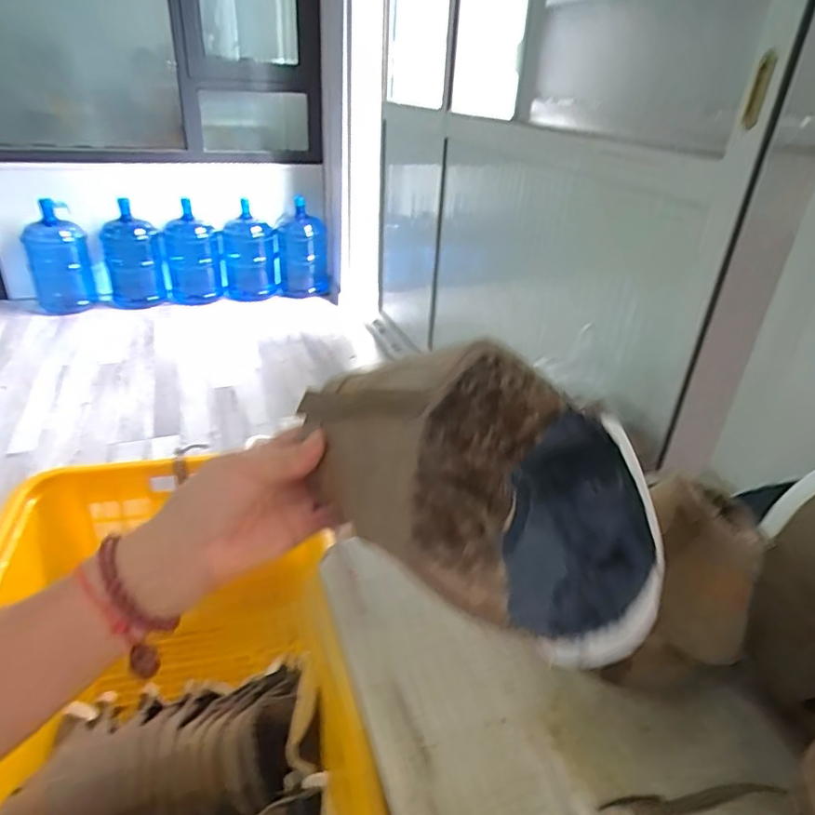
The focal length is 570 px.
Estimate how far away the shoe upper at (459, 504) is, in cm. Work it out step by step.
Endpoints: (304, 393), (656, 621)
Real span ≈ 27.2 cm
Span in the image = √((656 - 304)² + (621 - 393)²) = 419 px
Depth = focal length · real span / span in the image = 570 · 27.2 / 419 = 37.0 cm
